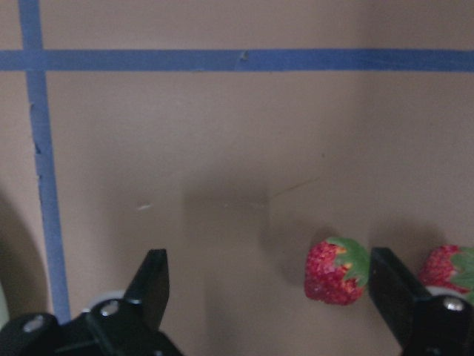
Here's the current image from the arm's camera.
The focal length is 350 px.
(1) Please say distance from gripper finger tip until the red strawberry @ x=336, y=272. (in meters) Tell me briefly.
Solution: The Euclidean distance from the gripper fingertips to the red strawberry @ x=336, y=272 is 0.03 meters.
